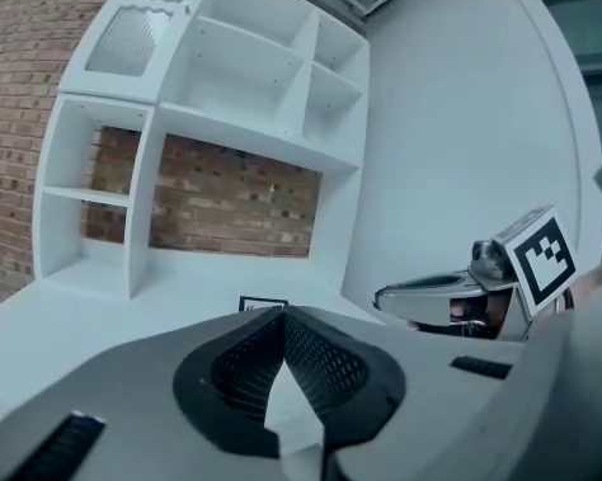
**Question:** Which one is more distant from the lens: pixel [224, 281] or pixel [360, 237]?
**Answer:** pixel [360, 237]

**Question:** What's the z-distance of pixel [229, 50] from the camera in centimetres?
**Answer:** 44.4 centimetres

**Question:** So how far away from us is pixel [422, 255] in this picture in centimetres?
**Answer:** 80.6 centimetres

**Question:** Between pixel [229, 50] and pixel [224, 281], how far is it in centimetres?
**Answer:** 84.8 centimetres

